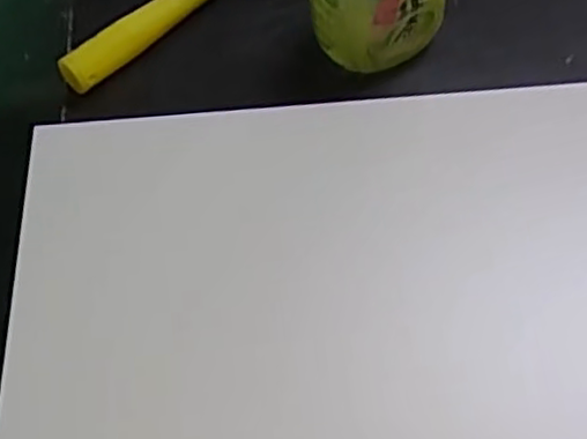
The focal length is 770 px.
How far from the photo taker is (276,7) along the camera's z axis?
60.6 centimetres

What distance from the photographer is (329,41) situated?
54.5cm

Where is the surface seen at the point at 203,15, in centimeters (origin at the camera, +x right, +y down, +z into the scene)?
(-7.1, -16.1, 60.2)

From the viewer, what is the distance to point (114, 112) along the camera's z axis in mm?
561

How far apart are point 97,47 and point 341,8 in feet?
0.60

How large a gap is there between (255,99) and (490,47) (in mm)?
181

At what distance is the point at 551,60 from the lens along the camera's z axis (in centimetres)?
57.8

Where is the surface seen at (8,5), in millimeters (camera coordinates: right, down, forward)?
(-669, -504, 1762)

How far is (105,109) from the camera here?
561 millimetres

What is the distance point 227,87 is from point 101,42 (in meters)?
0.10

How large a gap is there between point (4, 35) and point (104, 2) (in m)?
1.25

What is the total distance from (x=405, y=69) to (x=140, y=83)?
0.20m

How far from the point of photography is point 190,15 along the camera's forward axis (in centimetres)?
59.7

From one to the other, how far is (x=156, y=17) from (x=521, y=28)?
0.917 ft

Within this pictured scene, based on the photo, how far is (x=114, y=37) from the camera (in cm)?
56.2

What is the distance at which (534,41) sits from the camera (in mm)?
588

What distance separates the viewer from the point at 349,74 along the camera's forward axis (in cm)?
58.1

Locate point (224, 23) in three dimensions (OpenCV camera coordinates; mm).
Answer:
(-54, -154, 601)
